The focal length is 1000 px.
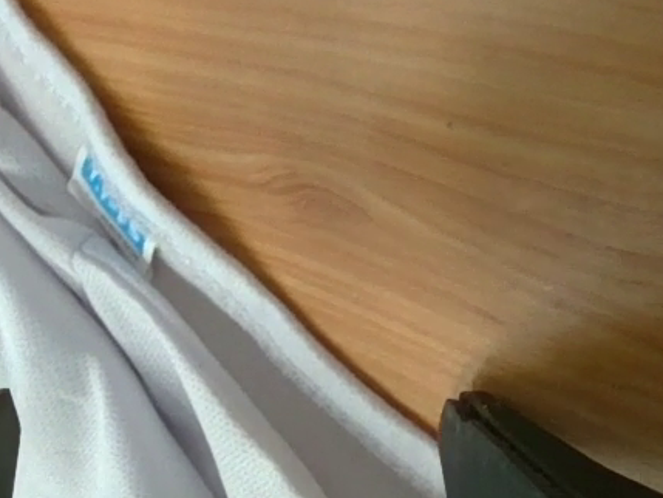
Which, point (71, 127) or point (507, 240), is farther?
point (71, 127)

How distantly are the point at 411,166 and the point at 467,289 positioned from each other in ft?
0.06

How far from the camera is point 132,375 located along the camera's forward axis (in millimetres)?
191

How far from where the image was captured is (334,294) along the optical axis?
0.528ft

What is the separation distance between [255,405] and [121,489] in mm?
36

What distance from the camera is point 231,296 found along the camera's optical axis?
17.3 centimetres

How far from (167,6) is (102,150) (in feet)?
0.11

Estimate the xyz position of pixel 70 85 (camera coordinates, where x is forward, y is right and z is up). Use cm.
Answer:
(17.5, -4.7, 2.9)

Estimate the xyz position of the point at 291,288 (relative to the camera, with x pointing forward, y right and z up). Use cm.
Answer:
(16.8, -0.7, -0.7)

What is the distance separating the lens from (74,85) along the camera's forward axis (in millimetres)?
175

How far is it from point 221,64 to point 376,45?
0.03 meters

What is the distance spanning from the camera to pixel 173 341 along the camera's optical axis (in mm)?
175

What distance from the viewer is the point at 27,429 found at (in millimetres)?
202

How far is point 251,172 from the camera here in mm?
159

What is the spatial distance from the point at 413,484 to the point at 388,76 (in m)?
0.07

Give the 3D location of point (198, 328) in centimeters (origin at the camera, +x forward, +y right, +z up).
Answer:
(17.8, -2.4, -1.4)

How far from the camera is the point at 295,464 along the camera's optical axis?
0.17m

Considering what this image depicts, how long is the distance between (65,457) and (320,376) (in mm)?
65

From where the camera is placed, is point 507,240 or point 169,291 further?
point 169,291

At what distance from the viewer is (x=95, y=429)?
0.630ft
